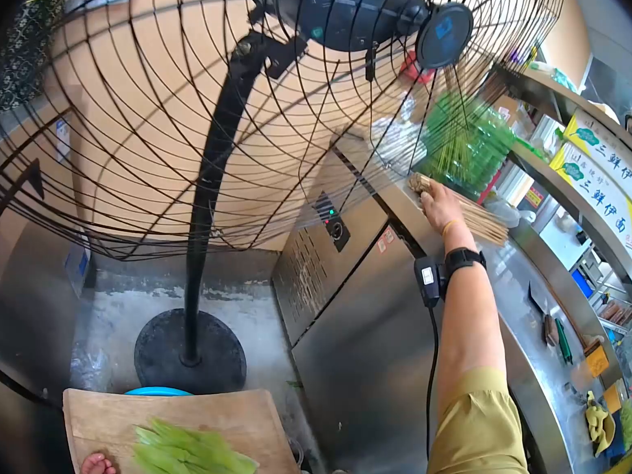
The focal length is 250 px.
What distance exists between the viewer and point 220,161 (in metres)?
0.305

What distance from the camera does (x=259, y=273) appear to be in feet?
3.521

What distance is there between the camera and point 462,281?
0.853 feet

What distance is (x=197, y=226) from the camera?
0.361 m

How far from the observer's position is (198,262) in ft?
1.352

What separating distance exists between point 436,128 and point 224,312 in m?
1.006

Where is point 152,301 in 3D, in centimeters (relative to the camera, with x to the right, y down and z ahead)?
(-63.8, 24.5, 80.3)

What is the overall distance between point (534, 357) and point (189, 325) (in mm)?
692

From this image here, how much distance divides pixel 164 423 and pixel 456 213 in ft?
2.169

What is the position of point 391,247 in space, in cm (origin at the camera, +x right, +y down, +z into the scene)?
(26.3, 3.4, 85.1)

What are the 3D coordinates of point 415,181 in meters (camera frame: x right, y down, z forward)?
(0.212, -0.119, 0.499)

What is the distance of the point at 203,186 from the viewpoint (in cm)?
31.8

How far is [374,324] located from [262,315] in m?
0.490

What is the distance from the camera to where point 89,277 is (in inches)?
26.60

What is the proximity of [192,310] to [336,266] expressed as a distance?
38.4cm

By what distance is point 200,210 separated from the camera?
13.55 inches

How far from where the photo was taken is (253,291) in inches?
42.30

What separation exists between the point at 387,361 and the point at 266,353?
47.5cm
